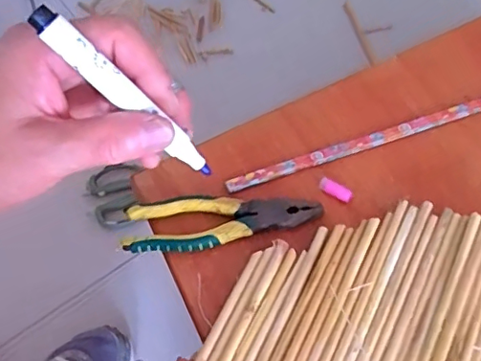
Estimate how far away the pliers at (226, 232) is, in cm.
51.8
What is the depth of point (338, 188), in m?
0.526
